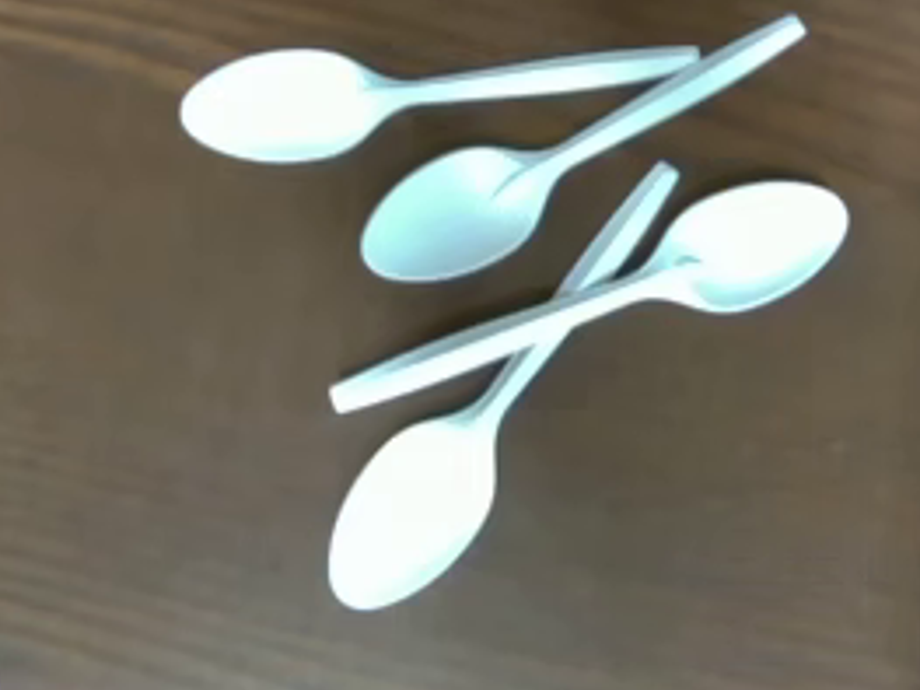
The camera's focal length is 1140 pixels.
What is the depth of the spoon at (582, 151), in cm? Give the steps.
Real size ≈ 15.4 cm
Opposite edges: (365, 260), (775, 55)
Apparent size = √((775 − 365)² + (260 − 55)²) = 458 px
Distance = focal length × real size ÷ apparent size = 1140 × 15.4 ÷ 458 = 38.3 cm
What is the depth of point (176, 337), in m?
0.35
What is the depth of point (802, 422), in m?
0.35
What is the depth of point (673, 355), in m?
0.36
